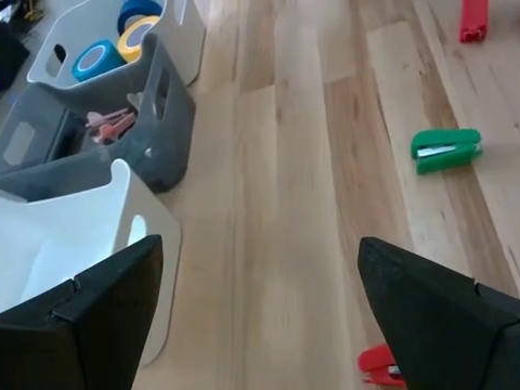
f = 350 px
**Would nudging the camera leftward bring the grey bin at (40, 177) closer to the middle of the view?
A. yes B. no**
A

**Is 'go right' good advice for getting the gripper to the yellow tape roll, judging by the camera view?
A. yes B. no**
B

**If the camera pans left, will the yellow tape roll drift toward the middle of the frame?
A. no B. yes**
B

